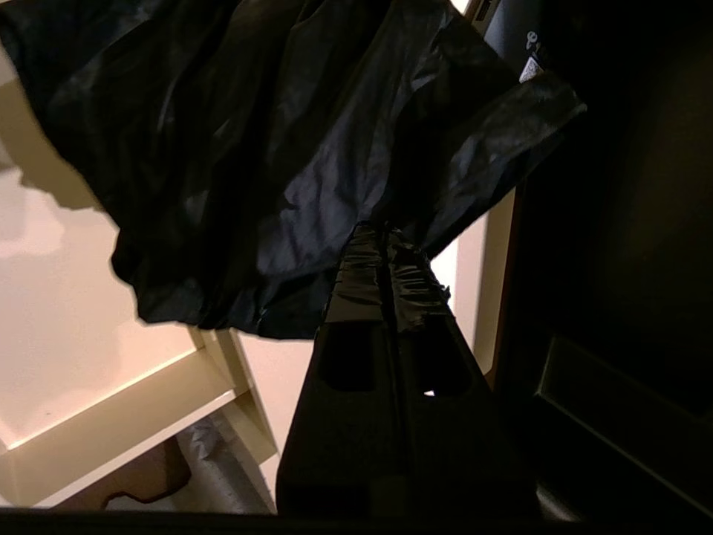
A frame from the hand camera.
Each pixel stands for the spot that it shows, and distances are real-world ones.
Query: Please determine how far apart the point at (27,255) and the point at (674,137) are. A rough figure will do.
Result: 51 centimeters.
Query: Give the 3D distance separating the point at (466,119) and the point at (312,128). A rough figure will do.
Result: 6 centimeters.
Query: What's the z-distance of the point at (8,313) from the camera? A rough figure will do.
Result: 33 centimeters.
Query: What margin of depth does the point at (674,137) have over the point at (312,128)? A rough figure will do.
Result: 24 centimeters.
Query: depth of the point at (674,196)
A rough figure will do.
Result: 43 centimeters.
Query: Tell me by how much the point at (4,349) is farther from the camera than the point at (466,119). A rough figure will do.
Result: 15 centimeters.
